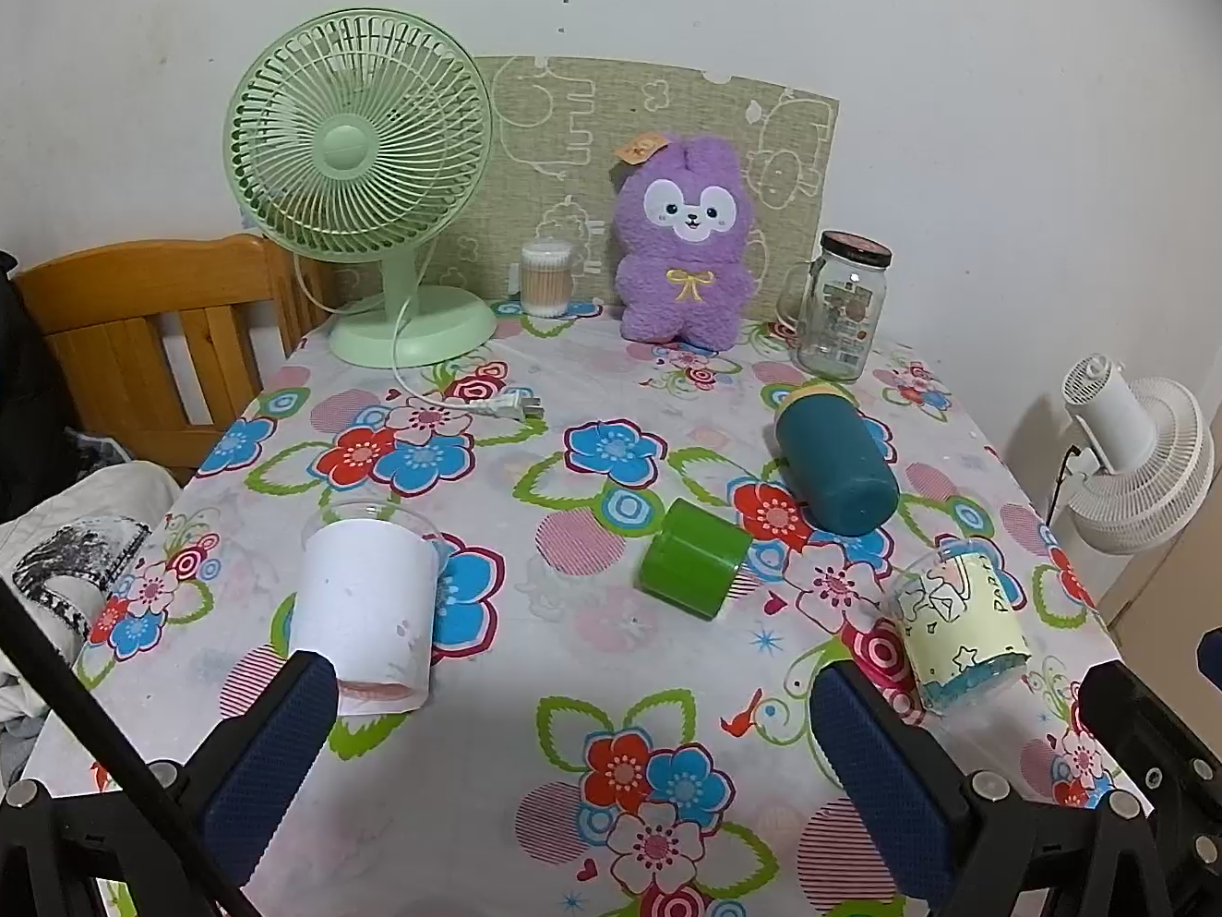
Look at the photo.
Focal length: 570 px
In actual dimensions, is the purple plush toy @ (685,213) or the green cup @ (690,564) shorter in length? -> green cup
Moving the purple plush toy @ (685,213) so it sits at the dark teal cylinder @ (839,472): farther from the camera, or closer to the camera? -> closer
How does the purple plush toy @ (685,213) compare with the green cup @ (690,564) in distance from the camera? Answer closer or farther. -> farther
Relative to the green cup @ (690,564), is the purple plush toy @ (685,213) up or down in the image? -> up
